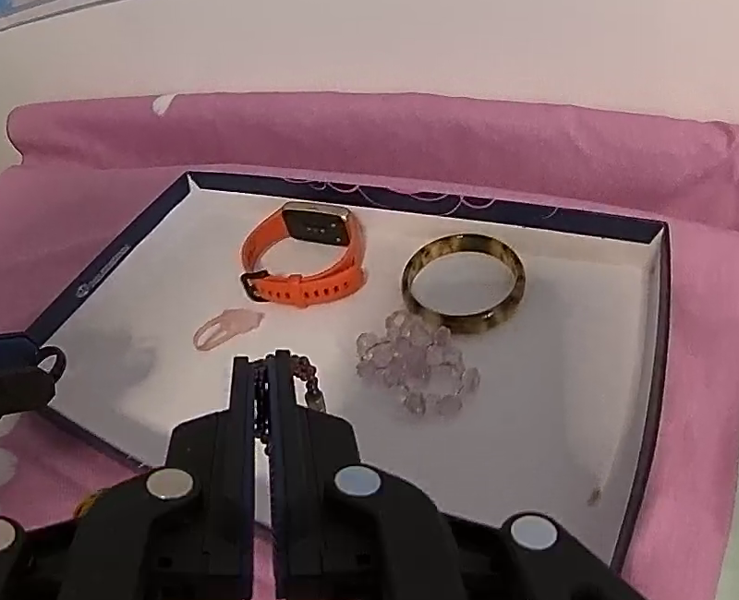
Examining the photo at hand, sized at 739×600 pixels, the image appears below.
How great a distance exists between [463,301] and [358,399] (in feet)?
0.235

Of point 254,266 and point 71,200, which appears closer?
point 254,266

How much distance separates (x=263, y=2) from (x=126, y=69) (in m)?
0.179

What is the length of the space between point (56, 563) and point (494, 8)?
32.7cm

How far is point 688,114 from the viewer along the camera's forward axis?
0.925 ft

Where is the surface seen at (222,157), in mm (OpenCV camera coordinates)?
(-117, -114, 432)

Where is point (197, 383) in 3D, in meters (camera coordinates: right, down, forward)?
(-0.082, 0.042, 0.265)

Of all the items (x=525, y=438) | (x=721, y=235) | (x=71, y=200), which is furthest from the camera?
(x=71, y=200)

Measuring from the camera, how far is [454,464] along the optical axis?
218 millimetres

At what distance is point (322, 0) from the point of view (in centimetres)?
33.1

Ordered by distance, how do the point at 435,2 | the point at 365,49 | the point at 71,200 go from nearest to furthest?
the point at 435,2
the point at 365,49
the point at 71,200

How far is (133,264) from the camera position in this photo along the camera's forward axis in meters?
0.326

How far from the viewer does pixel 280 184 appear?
331mm

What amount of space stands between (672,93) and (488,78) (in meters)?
0.116

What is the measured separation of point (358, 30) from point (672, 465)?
1.000ft

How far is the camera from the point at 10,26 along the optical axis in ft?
1.544

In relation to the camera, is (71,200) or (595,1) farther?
(71,200)

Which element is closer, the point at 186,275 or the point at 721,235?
the point at 721,235

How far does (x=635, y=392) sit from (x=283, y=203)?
22.6 centimetres

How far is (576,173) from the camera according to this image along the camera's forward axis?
12.34 inches

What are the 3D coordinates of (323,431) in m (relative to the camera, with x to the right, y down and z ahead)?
(-0.007, 0.023, 0.096)

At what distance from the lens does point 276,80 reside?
1.287 ft

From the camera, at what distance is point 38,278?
35.0 cm
